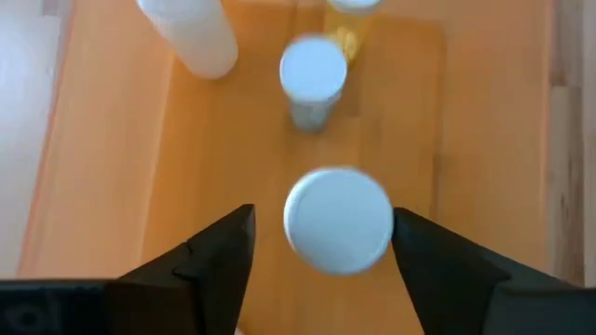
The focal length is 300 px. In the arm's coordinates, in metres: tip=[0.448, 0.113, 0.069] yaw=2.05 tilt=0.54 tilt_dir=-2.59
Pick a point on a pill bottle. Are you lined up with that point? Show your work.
Pill bottle: at (337, 220)
Spot straight below the gripper: (328, 223)
Offset right in the picture ≈ 0.003 m
Offset up in the picture ≈ 0.001 m
Picture right, in the arm's axes = (cos(yaw), sin(yaw)) = (cos(2.05), sin(2.05)) = (-0.461, 0.887)
Picture up, in the arm's axes = (-sin(yaw), cos(yaw)) = (-0.887, -0.461)
Move = offset right * picture right + offset up * picture up = 0.003 * (-0.461, 0.887) + 0.001 * (-0.887, -0.461) = (-0.002, 0.002) m
New position = tip + move = (0.448, 0.113) + (-0.002, 0.002) = (0.446, 0.115) m
Length of the move = sqrt((-0.002)^2 + 0.002^2) = 0.003 m
Lined up (within 0.02 m)? 0.003 < 0.02, so yes
